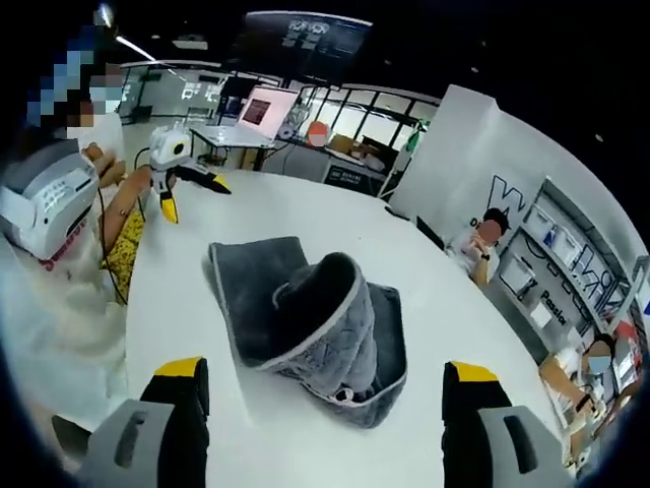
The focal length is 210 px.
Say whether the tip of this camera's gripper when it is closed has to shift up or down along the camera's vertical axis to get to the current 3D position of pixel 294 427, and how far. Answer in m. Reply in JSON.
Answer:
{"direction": "down", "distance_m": 0.143}

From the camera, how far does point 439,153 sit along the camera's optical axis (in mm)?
2364

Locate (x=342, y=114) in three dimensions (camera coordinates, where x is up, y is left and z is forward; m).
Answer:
(3.564, -0.394, 4.275)

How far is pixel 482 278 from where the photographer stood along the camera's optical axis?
4.302 ft

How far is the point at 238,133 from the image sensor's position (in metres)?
0.72

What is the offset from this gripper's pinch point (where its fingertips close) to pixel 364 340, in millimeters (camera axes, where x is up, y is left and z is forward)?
(-22, -26, 71)

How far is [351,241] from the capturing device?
63.8 centimetres

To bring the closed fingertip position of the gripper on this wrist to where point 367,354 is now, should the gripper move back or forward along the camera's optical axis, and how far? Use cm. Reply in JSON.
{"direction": "forward", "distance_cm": 8.2}

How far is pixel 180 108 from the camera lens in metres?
3.40

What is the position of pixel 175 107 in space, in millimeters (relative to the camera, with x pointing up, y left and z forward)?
(3940, 3857, 3308)

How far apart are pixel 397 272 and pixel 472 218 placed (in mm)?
2470

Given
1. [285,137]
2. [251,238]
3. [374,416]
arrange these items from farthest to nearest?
[285,137], [251,238], [374,416]

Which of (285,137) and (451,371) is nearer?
(451,371)

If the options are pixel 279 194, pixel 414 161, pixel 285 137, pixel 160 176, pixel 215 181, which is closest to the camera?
pixel 160 176

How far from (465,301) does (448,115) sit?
2.86 meters

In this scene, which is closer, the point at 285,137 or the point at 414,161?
the point at 285,137

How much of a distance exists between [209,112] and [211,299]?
599.4cm

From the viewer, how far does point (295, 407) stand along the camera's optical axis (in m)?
0.22

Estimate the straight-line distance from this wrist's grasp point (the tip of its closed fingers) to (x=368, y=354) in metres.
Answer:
0.10

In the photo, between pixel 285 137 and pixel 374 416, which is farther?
pixel 285 137

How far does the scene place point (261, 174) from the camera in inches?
31.99

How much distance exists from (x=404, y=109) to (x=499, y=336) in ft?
13.78

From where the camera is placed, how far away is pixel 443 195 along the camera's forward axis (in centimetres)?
247.8

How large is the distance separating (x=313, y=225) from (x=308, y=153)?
177.7cm

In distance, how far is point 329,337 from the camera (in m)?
0.17

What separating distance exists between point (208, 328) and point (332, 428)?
213 mm

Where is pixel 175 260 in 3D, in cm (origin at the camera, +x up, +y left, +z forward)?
(0.2, 26.8, 31.1)
